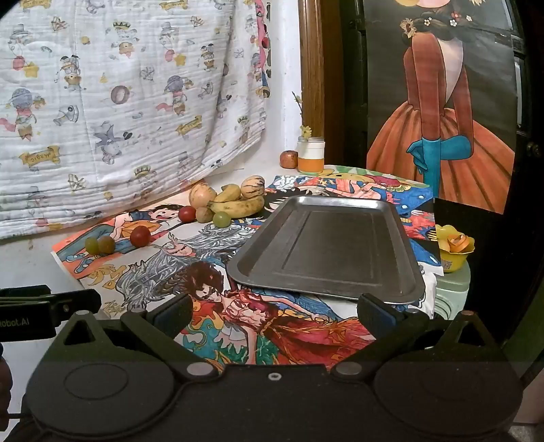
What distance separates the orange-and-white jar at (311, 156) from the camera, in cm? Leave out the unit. 70.2
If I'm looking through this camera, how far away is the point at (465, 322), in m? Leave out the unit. 0.062
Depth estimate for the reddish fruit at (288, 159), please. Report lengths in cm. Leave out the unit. 77.1
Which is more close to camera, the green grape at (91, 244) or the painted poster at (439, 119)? green grape
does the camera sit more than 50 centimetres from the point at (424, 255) nope
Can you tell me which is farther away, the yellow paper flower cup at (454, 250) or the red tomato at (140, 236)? yellow paper flower cup
